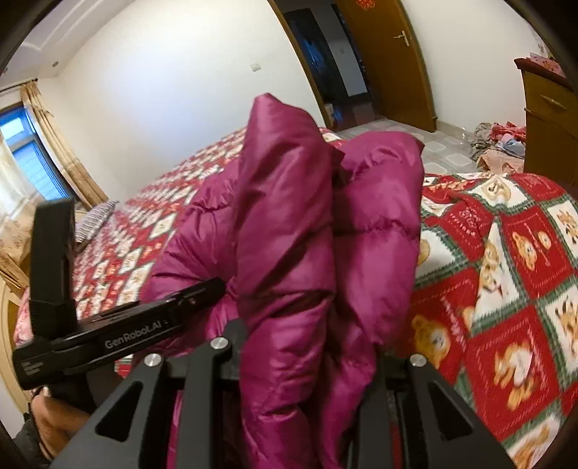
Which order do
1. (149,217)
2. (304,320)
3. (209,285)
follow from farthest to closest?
(149,217) → (209,285) → (304,320)

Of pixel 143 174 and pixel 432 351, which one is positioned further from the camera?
pixel 143 174

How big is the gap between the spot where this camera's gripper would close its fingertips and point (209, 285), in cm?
6.2

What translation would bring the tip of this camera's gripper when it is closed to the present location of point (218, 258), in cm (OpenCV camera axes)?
(-5.1, -2.6, 3.9)

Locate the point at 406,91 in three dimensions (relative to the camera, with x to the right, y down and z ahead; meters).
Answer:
(1.113, -1.387, 1.399)

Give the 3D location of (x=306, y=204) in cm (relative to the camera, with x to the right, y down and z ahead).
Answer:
(0.7, -1.2, 6.5)

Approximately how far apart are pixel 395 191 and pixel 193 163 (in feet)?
3.692

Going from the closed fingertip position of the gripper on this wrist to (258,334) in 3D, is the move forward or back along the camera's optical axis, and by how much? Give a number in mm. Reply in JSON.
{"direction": "back", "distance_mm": 67}

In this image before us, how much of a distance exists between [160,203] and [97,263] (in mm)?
366

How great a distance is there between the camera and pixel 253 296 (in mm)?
65

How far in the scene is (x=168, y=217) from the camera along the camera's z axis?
1.788 ft

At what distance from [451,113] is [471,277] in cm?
185.1

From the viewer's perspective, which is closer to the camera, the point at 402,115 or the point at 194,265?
the point at 194,265

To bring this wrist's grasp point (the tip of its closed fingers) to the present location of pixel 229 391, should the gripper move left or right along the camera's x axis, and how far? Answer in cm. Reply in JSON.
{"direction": "left", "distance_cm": 2.0}

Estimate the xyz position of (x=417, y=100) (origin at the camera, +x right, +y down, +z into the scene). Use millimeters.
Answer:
(1163, -1256, 1351)

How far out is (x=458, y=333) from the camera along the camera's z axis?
0.342 feet

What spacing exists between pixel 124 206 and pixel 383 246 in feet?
5.496

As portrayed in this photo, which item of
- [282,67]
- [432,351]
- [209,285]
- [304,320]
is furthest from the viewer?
[282,67]

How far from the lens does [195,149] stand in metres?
1.912

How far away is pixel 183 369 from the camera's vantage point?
0.068 meters

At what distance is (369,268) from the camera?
7.3 centimetres

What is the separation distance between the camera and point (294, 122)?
71 mm

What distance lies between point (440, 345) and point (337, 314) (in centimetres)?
10.0

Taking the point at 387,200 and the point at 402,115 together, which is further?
the point at 402,115

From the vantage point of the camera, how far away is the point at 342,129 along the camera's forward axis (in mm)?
2167

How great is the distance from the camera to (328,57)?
249.9cm

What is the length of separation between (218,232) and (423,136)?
1947 mm
